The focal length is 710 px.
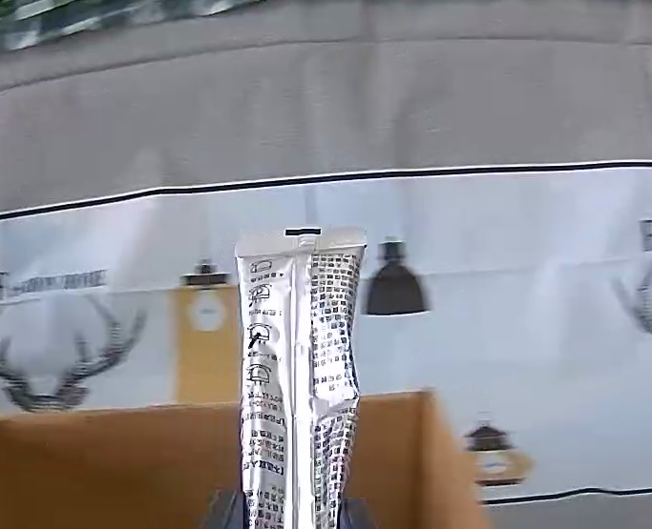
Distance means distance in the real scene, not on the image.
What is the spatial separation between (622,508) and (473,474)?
0.228 metres

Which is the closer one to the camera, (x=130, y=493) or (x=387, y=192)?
(x=130, y=493)

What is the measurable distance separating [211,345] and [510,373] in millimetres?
266

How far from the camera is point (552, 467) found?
1.728 feet

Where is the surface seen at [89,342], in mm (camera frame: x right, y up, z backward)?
(-218, -70, -630)

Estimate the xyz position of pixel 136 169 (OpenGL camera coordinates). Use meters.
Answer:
(-0.175, 0.091, -0.648)

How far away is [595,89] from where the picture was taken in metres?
0.638

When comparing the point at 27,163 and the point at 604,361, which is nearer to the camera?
the point at 604,361

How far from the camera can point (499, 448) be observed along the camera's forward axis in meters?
0.553

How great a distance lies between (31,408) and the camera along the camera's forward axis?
0.617m

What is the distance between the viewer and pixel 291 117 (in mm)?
642

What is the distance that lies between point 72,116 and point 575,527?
0.562m

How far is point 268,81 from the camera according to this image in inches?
25.20

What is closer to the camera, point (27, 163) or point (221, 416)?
point (221, 416)

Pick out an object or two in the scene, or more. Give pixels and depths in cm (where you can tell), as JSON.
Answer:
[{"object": "silver stick packet", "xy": [299, 457]}, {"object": "open cardboard box", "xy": [71, 478], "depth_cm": 40.5}]

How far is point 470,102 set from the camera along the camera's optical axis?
25.17 inches

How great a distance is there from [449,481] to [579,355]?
306mm

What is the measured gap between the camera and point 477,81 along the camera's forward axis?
2.100 feet
